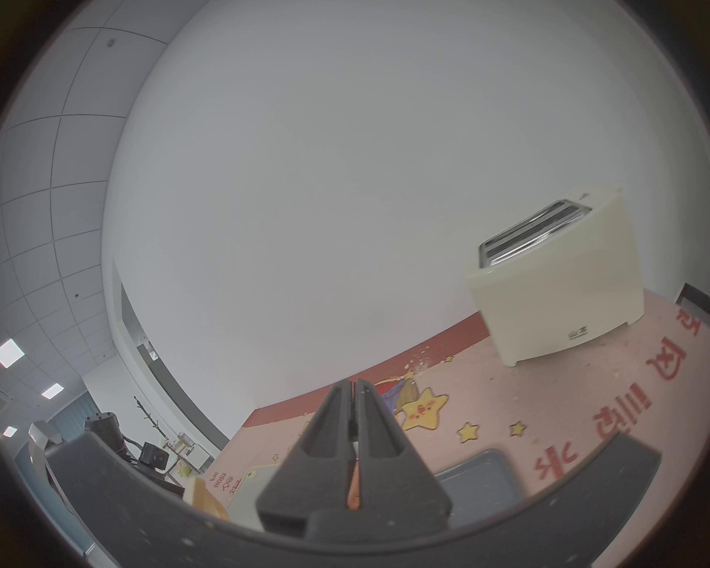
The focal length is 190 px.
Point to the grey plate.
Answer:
[476, 483]

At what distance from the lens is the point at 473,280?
0.671ft

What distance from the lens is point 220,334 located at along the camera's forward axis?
635 millimetres

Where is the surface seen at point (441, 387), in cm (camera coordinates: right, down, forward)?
(14.9, 17.6, 28.0)

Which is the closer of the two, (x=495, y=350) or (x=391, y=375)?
(x=495, y=350)

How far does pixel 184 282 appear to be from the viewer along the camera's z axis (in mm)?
620

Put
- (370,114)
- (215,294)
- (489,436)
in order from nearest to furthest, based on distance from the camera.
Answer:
(489,436)
(370,114)
(215,294)

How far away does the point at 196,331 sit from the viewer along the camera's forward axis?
69.3 centimetres

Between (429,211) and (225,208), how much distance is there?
0.541 metres

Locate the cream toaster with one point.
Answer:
[559,273]

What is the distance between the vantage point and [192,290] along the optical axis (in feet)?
2.026

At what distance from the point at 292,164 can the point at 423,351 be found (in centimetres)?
52.4

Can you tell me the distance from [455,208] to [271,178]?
0.423m

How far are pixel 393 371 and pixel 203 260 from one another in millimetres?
684

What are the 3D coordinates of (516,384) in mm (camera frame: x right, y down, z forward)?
(216, 135, 185)

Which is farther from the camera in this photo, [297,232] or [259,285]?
[259,285]

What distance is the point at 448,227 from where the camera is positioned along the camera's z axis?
0.348m

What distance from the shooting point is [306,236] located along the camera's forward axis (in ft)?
1.413

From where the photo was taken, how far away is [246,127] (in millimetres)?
380
